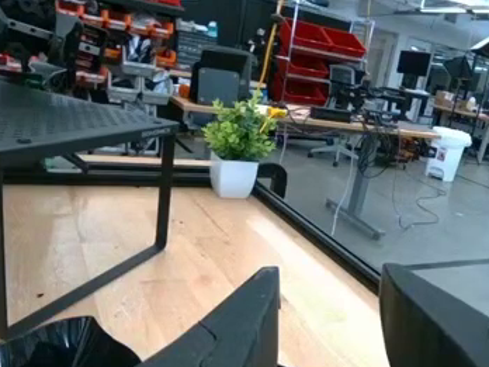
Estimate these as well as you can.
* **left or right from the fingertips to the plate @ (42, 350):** Left.
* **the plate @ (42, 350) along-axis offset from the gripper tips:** 15 cm.
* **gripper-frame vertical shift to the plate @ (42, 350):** 14 cm down.
